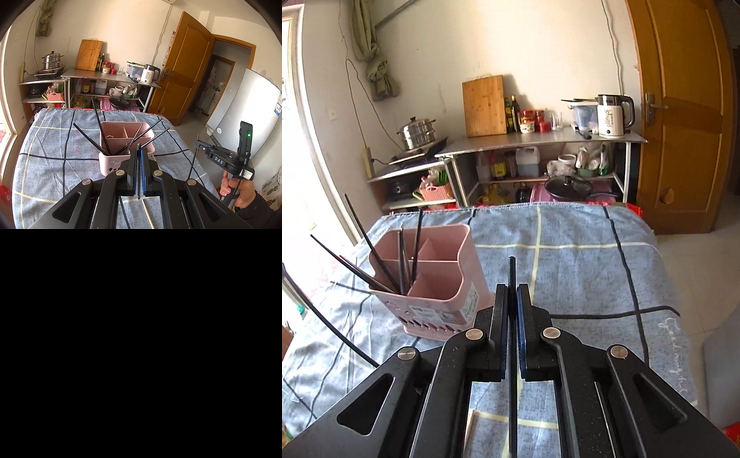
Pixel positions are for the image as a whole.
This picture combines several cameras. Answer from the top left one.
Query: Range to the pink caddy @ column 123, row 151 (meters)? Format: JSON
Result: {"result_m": 0.294}
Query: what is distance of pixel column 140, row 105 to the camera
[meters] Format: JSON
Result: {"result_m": 1.623}
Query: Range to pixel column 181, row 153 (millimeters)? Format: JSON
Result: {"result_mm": 472}
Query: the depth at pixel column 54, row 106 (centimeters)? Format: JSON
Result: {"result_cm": 118.2}
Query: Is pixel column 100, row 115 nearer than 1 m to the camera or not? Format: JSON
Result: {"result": true}
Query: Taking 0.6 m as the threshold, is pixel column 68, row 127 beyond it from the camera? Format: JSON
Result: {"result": false}
